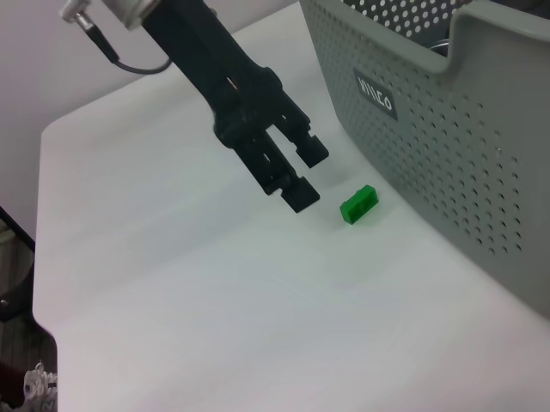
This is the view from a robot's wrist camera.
The camera is separated from the spot at pixel [485, 386] by 292 mm.
Depth-wise, of the spot at pixel [175, 372] and the spot at pixel [324, 168], the nearer is the spot at pixel [175, 372].
Looking at the spot at pixel [534, 363] and the spot at pixel [318, 277], the camera sits closer to the spot at pixel [534, 363].
The z-distance from the camera to the block seen at [358, 205] is 411 mm.
Straight-line distance, the block seen at [358, 205] to the spot at pixel [375, 290]: 77 mm.
From the spot at pixel [324, 168] to the spot at pixel [175, 372] it is 218 mm.
